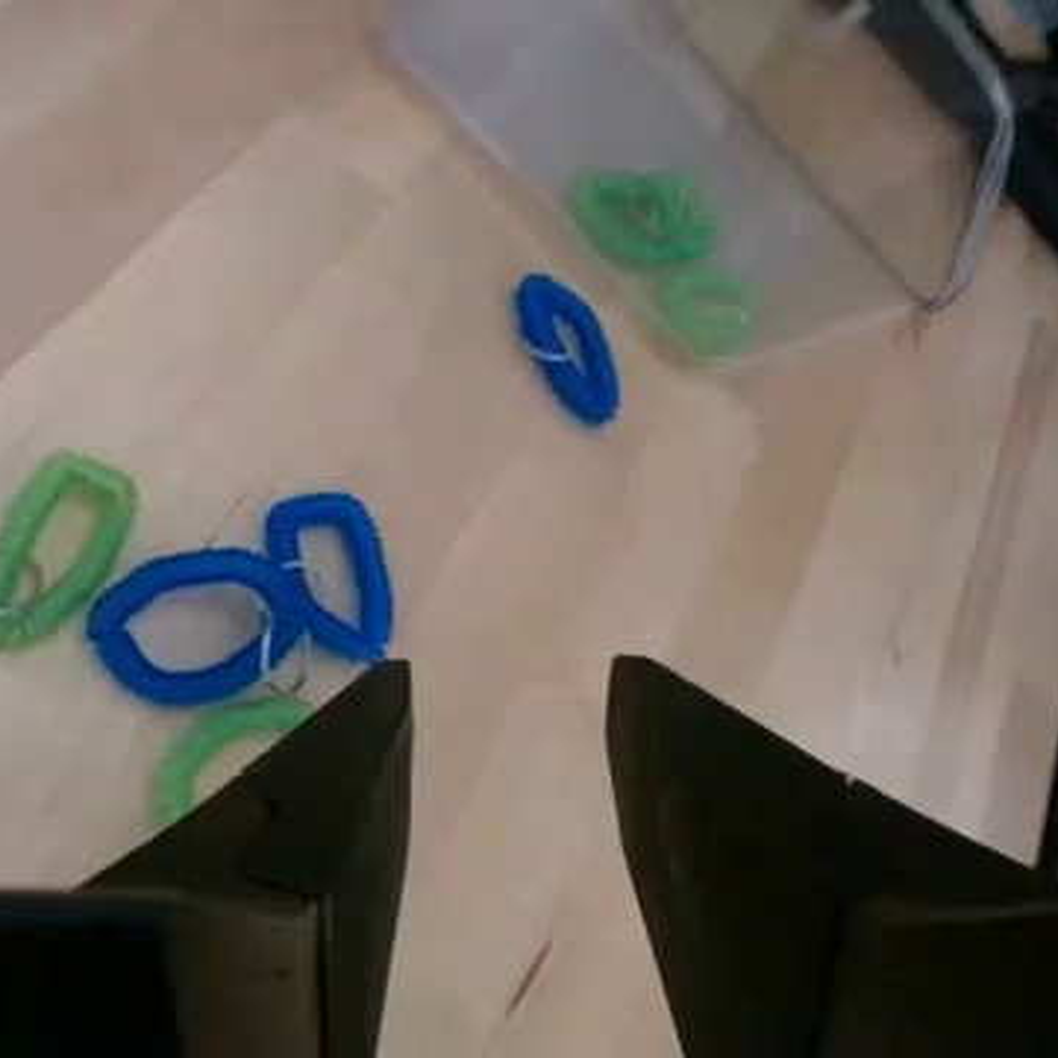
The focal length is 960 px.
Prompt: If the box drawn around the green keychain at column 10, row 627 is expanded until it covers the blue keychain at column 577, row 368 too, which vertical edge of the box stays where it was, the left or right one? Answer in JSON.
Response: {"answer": "left"}

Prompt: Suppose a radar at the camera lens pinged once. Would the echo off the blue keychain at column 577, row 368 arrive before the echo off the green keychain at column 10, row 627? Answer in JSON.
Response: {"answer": "no"}

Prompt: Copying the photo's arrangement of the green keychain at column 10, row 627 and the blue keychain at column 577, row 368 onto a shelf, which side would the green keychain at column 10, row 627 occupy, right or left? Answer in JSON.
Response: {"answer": "left"}

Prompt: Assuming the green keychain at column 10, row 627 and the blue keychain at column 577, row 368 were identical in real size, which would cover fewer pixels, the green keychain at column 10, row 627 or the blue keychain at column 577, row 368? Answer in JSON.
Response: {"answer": "the blue keychain"}

